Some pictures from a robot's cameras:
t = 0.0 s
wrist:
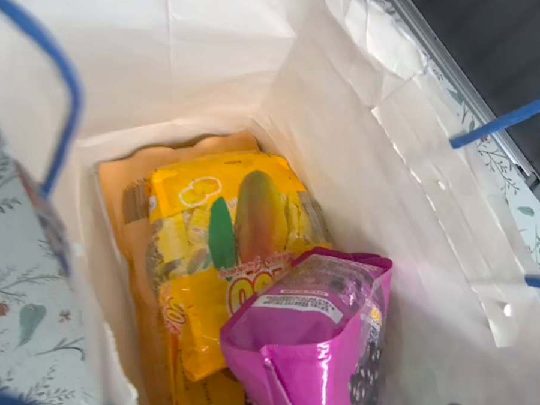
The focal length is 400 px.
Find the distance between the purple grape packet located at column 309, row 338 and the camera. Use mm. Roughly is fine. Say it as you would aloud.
two hundred millimetres
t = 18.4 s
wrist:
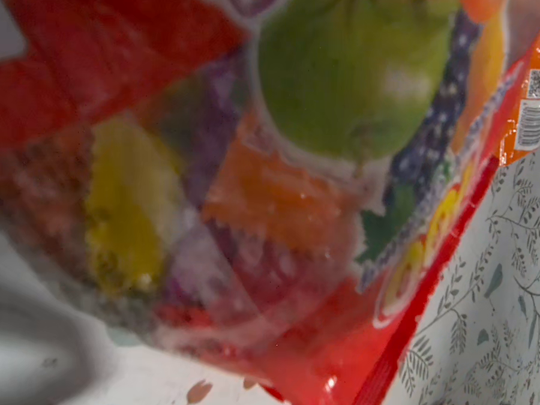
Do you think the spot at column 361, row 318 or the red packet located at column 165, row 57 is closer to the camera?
the red packet located at column 165, row 57
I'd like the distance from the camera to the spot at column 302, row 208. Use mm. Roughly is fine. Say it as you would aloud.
seventy-six millimetres
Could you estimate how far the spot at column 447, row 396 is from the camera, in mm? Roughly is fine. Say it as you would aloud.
two hundred fifty-seven millimetres
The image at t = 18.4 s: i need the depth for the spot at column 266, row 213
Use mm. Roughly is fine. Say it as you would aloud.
seventy-six millimetres
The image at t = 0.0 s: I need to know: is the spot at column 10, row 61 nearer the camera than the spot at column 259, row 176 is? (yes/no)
yes
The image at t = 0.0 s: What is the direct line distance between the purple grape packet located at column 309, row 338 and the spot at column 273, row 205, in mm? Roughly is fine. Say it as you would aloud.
one hundred forty-two millimetres
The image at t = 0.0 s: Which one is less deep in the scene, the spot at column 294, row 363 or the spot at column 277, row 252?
the spot at column 294, row 363
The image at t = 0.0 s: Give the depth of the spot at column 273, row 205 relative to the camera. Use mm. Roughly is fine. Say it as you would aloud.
three hundred twenty-eight millimetres
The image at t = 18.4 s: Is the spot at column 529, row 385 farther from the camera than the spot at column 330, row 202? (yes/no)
yes
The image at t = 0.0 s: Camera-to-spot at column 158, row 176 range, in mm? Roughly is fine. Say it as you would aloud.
three hundred thirty millimetres
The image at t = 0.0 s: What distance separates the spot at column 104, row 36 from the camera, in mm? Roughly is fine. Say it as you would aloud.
two hundred five millimetres
